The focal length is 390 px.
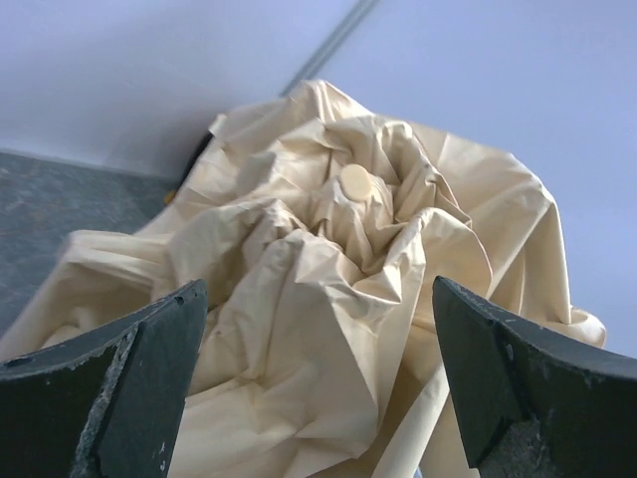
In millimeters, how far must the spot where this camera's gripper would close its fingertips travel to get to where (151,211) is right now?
727

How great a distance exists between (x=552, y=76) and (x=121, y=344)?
876mm

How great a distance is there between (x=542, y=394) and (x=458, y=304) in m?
0.048

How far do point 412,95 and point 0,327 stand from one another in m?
0.814

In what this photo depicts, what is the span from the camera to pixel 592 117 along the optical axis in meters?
0.710

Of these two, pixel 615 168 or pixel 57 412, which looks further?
pixel 615 168

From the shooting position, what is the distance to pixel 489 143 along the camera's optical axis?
0.789 m

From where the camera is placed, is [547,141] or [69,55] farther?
[547,141]

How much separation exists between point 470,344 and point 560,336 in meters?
0.025

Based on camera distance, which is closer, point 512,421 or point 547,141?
point 512,421

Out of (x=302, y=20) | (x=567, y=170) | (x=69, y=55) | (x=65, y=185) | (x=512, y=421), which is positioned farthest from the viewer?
(x=302, y=20)

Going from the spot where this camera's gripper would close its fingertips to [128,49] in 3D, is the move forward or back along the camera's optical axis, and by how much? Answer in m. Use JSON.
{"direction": "forward", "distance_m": 0.496}

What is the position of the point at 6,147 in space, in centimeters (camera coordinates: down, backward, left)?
(-14.8, -62.0, 51.2)

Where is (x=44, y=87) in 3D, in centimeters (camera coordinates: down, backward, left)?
(-23.9, -60.3, 43.8)

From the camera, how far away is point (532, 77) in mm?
752

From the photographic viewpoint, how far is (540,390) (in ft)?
0.251

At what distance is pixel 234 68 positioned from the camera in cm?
81.8

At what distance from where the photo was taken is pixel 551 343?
8.7 cm

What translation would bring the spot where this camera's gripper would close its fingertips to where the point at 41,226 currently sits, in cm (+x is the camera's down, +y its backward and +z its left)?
(-3.9, -41.5, 41.2)

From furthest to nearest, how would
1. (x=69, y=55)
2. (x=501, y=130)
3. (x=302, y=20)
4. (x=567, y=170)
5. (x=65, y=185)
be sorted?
(x=302, y=20) → (x=501, y=130) → (x=567, y=170) → (x=65, y=185) → (x=69, y=55)

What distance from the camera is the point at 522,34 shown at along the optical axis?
0.760 meters

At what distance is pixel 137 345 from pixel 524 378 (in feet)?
0.292

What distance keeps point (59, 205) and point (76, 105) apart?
18.1 centimetres

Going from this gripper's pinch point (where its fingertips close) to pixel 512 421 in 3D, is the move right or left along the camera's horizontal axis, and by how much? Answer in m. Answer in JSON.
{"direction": "right", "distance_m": 0.045}

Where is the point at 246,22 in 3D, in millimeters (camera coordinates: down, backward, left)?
(-423, -752, 152)

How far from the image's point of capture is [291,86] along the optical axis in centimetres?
97.0

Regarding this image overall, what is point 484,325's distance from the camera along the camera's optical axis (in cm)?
10.3
